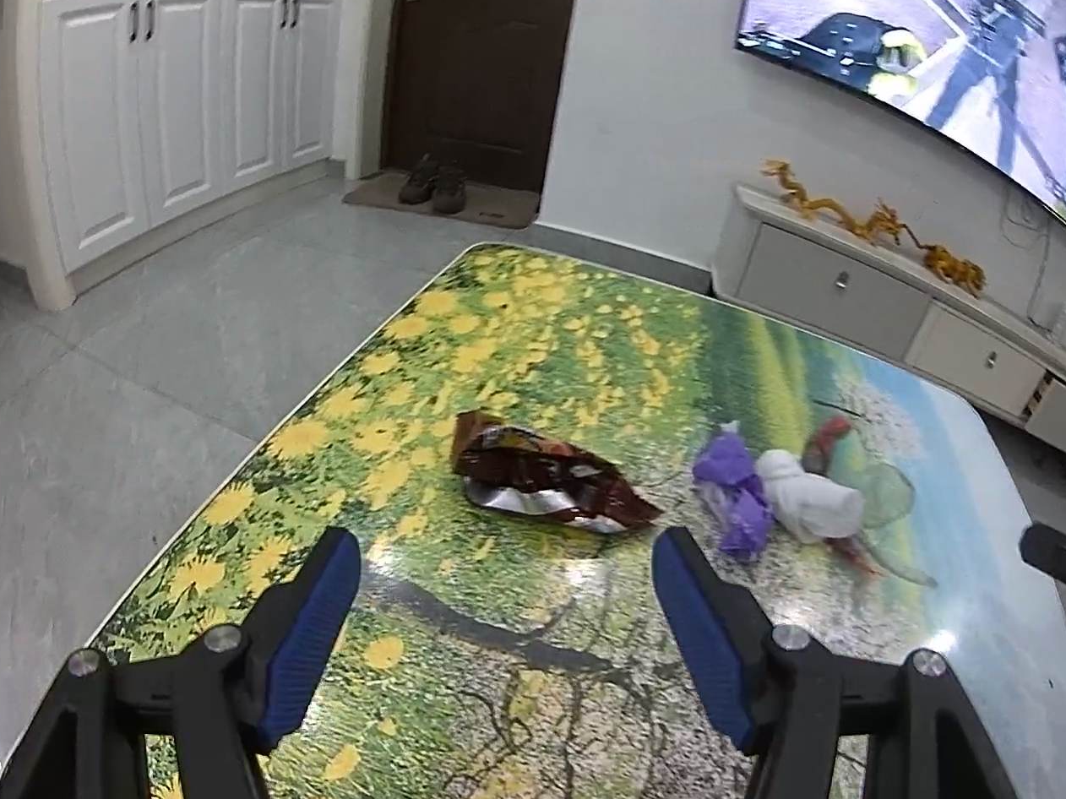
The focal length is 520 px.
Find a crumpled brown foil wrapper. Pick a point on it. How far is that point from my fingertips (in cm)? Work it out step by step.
Where the fingertips would meet: at (506, 531), depth ≈ 13.1 cm
Crumpled brown foil wrapper: at (549, 482), depth ≈ 23.8 cm
Ahead = object depth − fingertip depth = 23.8 − 13.1 = 10.7 cm
Right of the fingertips ≈ 2.0 cm
Down from the fingertips ≈ 0.5 cm
Straight-line distance = √(ahead² + right² + down²) = √(10.7² + 2.0² + 0.5²) = 10.9 cm
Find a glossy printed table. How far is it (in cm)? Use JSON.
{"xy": [363, 419], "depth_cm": 28.7}
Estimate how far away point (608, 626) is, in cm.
20.2
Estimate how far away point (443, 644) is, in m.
0.188
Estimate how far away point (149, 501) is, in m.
0.743
